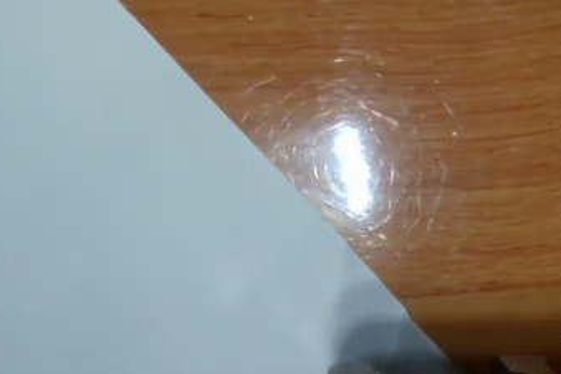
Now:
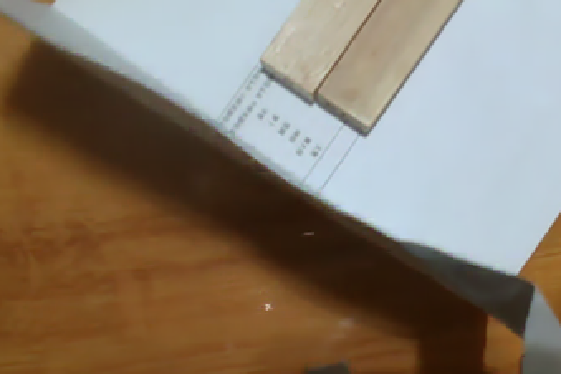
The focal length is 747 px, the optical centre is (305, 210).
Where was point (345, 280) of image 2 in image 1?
out of view
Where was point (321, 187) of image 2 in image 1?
out of view
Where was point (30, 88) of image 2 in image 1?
out of view
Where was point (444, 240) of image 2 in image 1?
out of view
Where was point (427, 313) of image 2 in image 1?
out of view
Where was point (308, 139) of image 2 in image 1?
out of view
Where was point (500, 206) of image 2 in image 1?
out of view
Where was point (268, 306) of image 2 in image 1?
out of view
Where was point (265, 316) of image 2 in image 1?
out of view
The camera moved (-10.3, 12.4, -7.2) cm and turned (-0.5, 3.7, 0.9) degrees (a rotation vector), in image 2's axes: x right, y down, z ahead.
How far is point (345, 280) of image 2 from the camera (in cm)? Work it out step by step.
In image 1: out of view, so can't triangulate
Estimated depth ≈ 29.2 cm
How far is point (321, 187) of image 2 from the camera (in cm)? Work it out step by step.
In image 1: out of view, so can't triangulate
Estimated depth ≈ 29.3 cm
